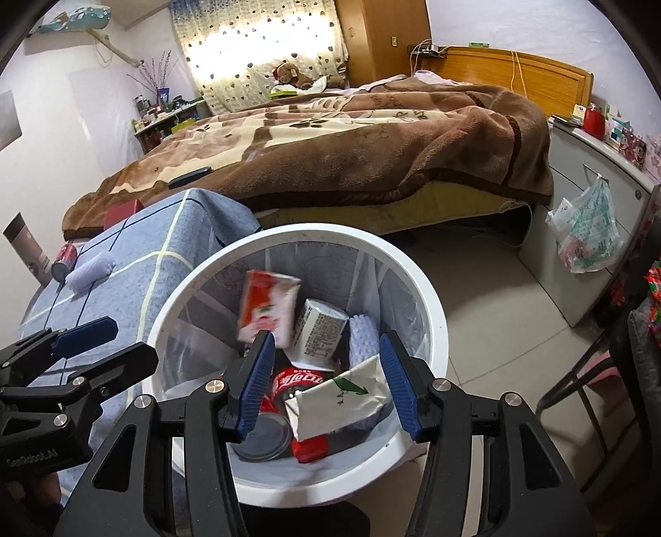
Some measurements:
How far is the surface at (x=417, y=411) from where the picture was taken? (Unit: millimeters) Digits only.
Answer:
67
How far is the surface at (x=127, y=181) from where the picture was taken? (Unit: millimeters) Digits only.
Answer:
713
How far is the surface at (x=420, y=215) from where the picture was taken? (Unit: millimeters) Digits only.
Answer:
608
